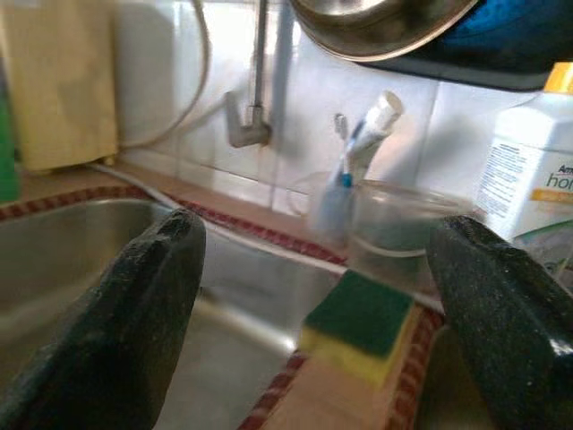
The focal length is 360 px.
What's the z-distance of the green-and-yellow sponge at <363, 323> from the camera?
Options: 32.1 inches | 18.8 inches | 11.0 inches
11.0 inches

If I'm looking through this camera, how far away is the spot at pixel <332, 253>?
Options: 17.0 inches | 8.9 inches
17.0 inches

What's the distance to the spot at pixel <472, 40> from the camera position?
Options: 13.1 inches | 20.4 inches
13.1 inches

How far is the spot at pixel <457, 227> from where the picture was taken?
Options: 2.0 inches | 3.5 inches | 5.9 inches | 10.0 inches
3.5 inches

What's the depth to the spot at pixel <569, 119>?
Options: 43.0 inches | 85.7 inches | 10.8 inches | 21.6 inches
10.8 inches

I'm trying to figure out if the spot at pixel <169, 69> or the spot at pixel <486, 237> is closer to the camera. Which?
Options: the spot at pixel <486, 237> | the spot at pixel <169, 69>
the spot at pixel <486, 237>

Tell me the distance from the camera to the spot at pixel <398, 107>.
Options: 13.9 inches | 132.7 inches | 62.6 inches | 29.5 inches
13.9 inches

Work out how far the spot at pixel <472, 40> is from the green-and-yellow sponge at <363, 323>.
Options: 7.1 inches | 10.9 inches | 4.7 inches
10.9 inches

